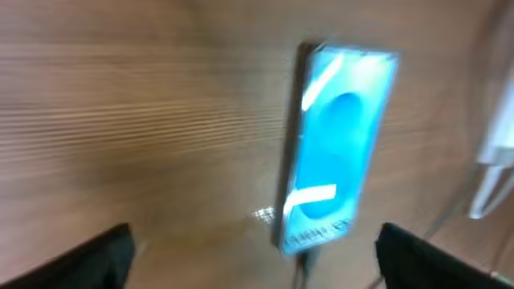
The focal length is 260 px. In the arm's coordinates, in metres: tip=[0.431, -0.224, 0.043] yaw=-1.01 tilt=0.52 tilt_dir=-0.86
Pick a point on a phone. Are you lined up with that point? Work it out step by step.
Phone: pixel (345, 75)
Spot straight below the gripper: (207, 177)
Offset right in the image ~ 0.083 m
Offset up in the image ~ 0.049 m
Image right, in the arm's axes = (cos(yaw), sin(yaw)) = (cos(-1.01), sin(-1.01)) = (0.532, -0.847)
Image up, in the arm's axes = (-sin(yaw), cos(yaw)) = (0.847, 0.532)
Move = offset right * image right + offset up * image up = 0.083 * (0.532, -0.847) + 0.049 * (0.847, 0.532) = (0.086, -0.044) m
Target = tip + move = (0.431, -0.224) + (0.086, -0.044) = (0.517, -0.268) m
Length of the move = sqrt(0.086**2 + (-0.044)**2) = 0.097 m
Lined up (within 0.02 m)? 0.097 >= 0.02, so no
